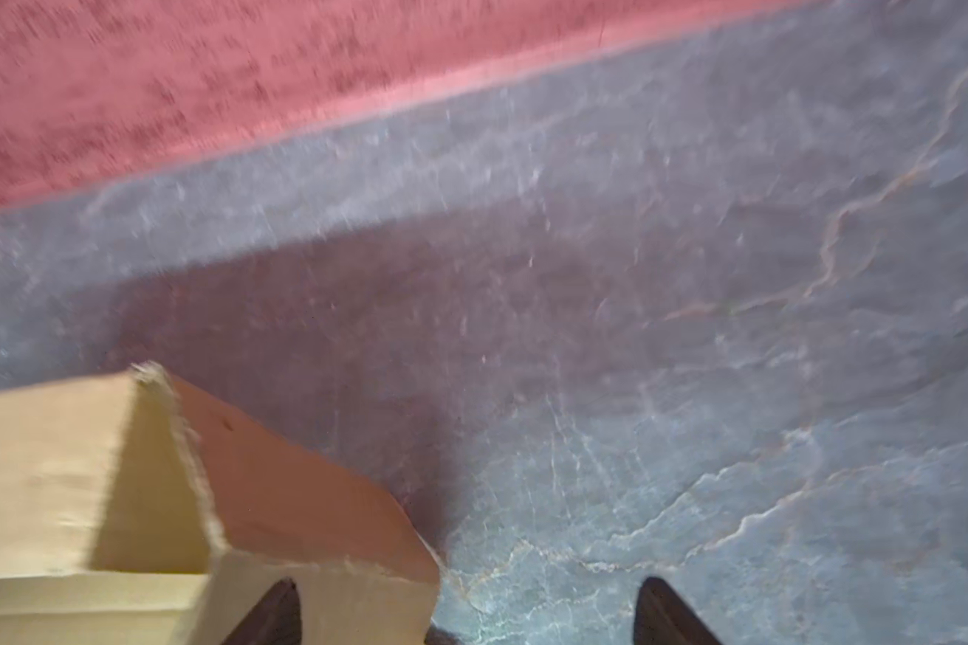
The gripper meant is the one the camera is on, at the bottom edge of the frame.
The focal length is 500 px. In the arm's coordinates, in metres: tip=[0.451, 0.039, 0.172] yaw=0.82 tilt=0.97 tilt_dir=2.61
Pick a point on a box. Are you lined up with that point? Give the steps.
Box: at (96, 513)
Where the gripper would land if lowered straight down: (563, 607)
Error right in the picture: about -0.094 m
Error up in the picture: about 0.019 m
Picture right, in the arm's axes = (cos(yaw), sin(yaw)) = (cos(0.82), sin(0.82)) = (0.682, 0.731)
Picture up, in the arm's axes = (-sin(yaw), cos(yaw)) = (-0.731, 0.682)
Move = error right * picture right + error up * picture up = -0.094 * (0.682, 0.731) + 0.019 * (-0.731, 0.682) = (-0.078, -0.056) m
Goal = tip + move = (0.451, 0.039) + (-0.078, -0.056) = (0.373, -0.017) m
Length of the move = sqrt((-0.078)^2 + (-0.056)^2) = 0.096 m
Lined up (within 0.02 m)? 0.096 >= 0.02, so no
